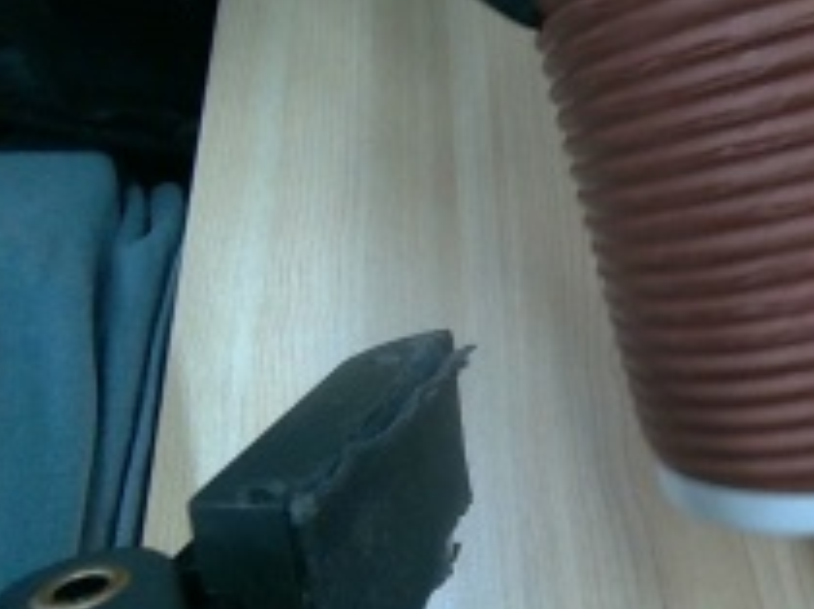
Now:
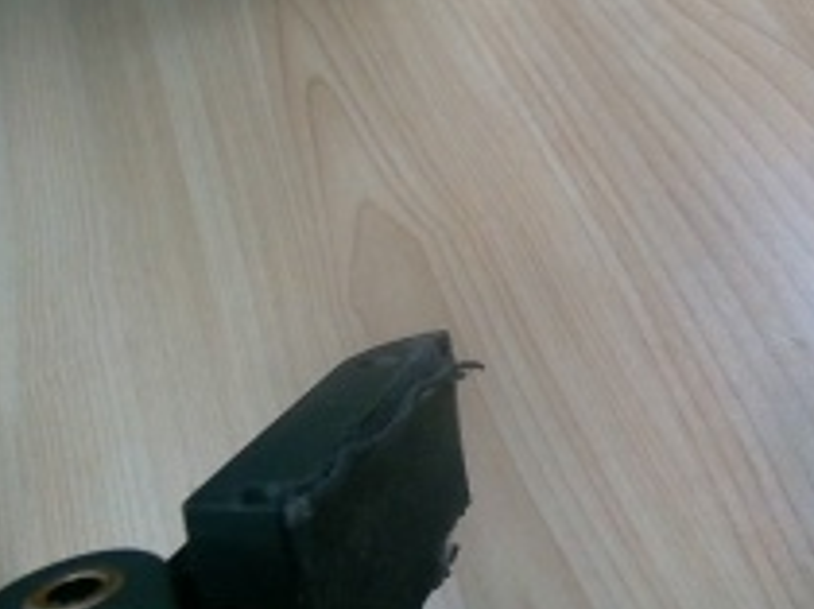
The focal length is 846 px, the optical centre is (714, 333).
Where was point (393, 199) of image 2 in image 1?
hidden
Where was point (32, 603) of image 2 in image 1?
on the gripper
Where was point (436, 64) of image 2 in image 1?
hidden
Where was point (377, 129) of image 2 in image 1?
hidden
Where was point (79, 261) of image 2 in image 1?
[335, 227]
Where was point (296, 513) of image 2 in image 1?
on the gripper
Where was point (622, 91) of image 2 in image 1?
out of view
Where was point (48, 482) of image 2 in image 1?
hidden
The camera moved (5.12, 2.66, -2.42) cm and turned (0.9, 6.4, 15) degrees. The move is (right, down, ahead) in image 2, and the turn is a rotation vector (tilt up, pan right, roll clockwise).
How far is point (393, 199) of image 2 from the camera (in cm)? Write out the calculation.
Same point in image 1: hidden, so can't triangulate
Estimated depth ≈ 23.6 cm
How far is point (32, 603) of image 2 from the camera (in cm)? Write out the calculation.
Same point in image 1: it moves with the camera, so can't triangulate
Estimated depth ≈ 6.1 cm
